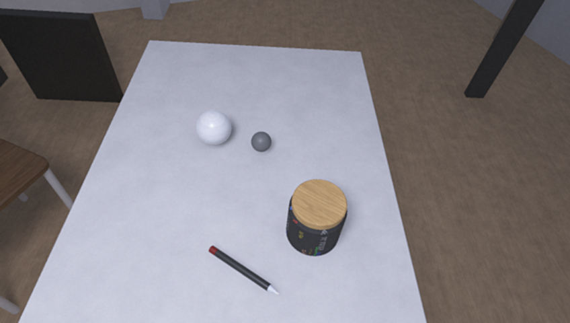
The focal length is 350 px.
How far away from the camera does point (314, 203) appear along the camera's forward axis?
50.3 cm

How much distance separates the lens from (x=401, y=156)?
196.1cm

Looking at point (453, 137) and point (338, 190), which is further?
point (453, 137)

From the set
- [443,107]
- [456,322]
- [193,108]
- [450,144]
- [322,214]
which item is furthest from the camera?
[443,107]

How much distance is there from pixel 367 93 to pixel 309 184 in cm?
39.6

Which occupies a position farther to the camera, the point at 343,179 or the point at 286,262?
the point at 343,179

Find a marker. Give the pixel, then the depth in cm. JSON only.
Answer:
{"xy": [242, 269], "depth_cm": 52.2}

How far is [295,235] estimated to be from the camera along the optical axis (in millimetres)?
526

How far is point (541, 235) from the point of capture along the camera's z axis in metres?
1.681

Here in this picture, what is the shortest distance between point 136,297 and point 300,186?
0.929 feet

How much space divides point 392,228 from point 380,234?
2.5 centimetres

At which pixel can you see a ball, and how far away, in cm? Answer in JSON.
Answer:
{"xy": [214, 127], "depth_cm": 64.6}

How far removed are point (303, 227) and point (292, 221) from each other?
2.3cm

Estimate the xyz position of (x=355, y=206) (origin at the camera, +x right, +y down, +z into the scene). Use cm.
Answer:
(12.4, 8.0, 62.0)

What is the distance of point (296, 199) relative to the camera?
1.661ft

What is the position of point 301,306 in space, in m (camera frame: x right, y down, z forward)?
(0.024, 0.208, 0.504)

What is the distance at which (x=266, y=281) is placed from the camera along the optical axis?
51.3 centimetres

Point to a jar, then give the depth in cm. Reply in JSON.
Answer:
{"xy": [316, 217], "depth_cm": 48.9}

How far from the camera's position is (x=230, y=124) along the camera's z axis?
2.207 feet

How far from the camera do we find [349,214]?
0.609m
